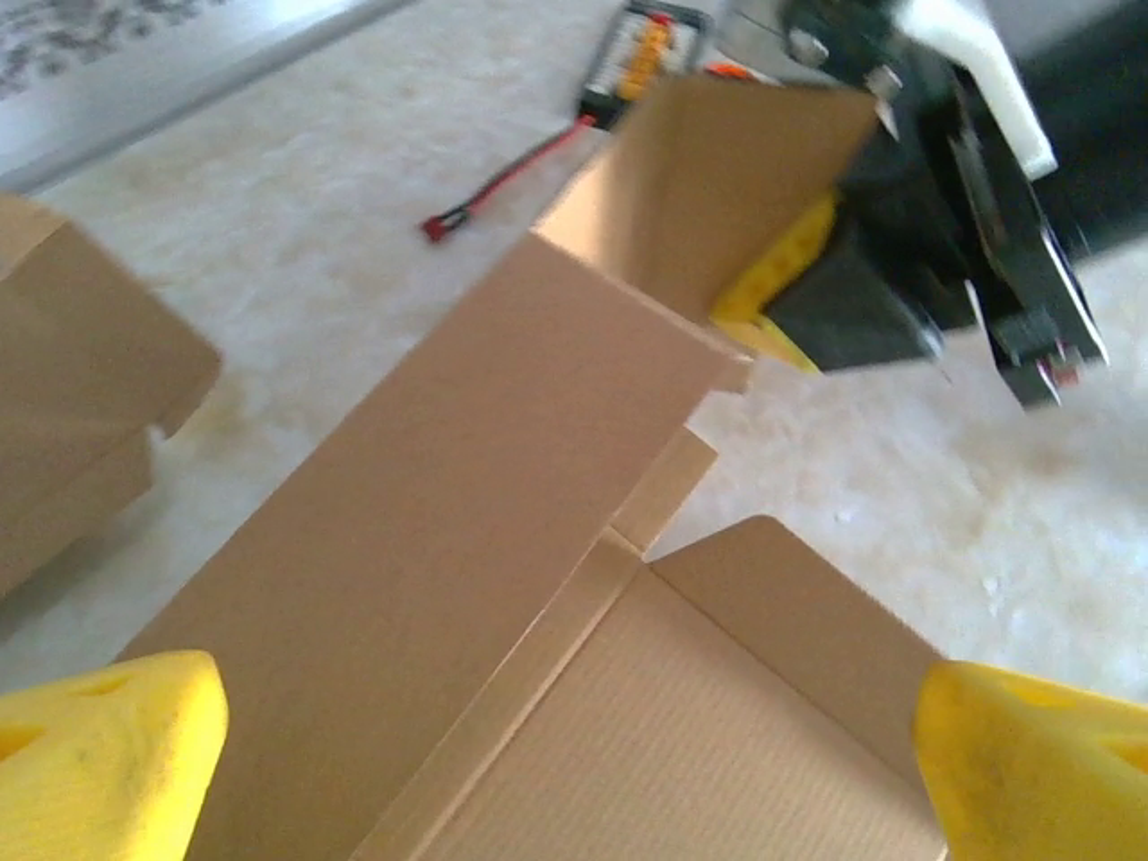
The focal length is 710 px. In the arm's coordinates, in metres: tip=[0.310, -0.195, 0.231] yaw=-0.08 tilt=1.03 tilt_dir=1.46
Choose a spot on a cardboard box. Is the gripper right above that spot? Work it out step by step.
Cardboard box: pixel (463, 671)
Where the gripper would land: (534, 820)
Offset right in the image ≈ -0.016 m
Offset up in the image ≈ 0.010 m
Image right, in the arm's axes = (cos(yaw), sin(yaw)) = (cos(-0.08), sin(-0.08)) = (0.997, -0.080)
Image up, in the arm's axes = (-sin(yaw), cos(yaw)) = (0.080, 0.997)
Move = offset right × image right + offset up × image up = -0.016 × (0.997, -0.080) + 0.010 × (0.080, 0.997) = (-0.015, 0.011) m
New position = tip + move = (0.310, -0.195) + (-0.015, 0.011) = (0.295, -0.184) m
Distance to move = √((-0.015)² + 0.011²) = 0.019 m
Lined up (within 0.02 m)? 0.019 < 0.02, so yes
